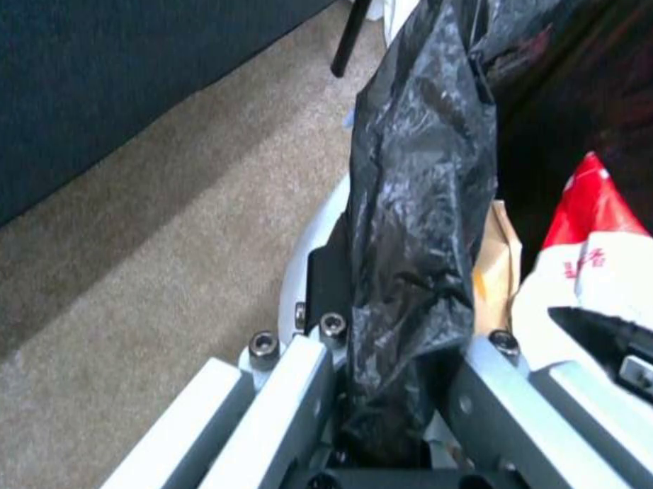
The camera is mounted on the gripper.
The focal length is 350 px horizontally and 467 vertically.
How far is point column 64, row 254 from where the picture was taken? approx. 39.7 centimeters
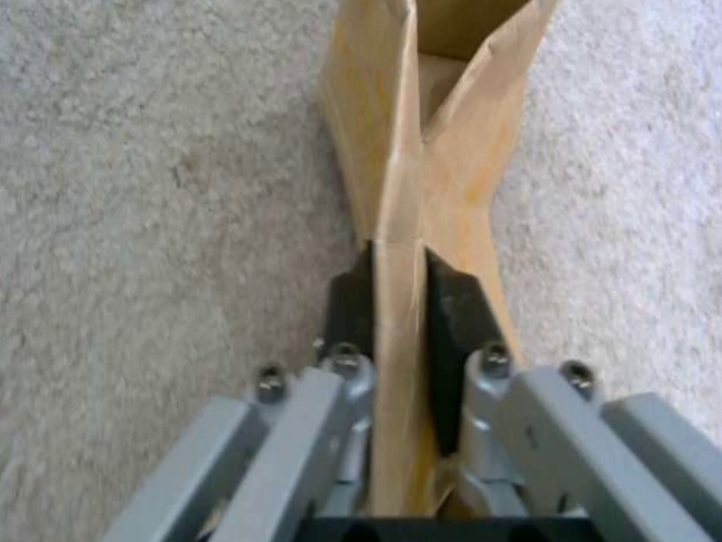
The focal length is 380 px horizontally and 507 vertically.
How far is point column 236, row 260 from where the picture was taken? approx. 11.7 centimeters
